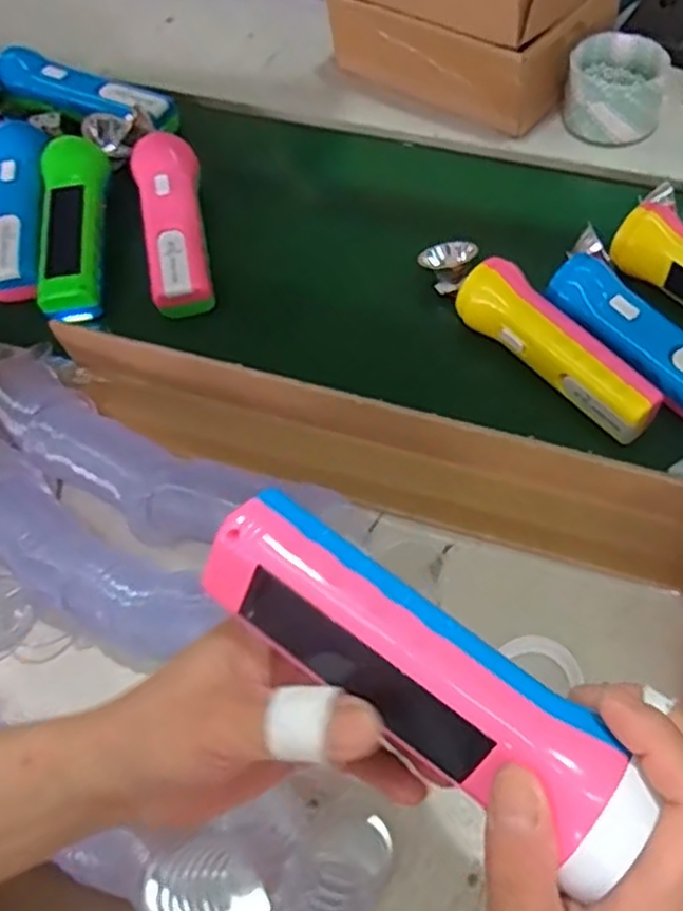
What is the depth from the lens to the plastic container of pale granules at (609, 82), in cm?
62.9
